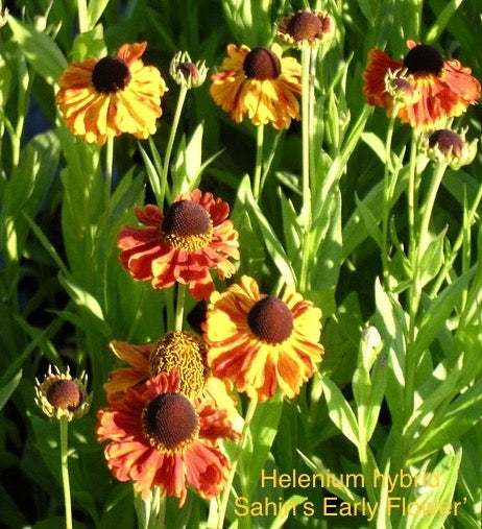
point [213, 455] depth (centimeters) = 73
distance from the green leaf @ [392, 345] to the plant stem @ [417, 286] (centimeters) = 4
distance the flower bud @ [63, 394] to the daisy-like flower @ [165, 439] (centimeters) = 7
the daisy-like flower @ [165, 439] compared to point [257, 88], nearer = daisy-like flower @ [165, 439]
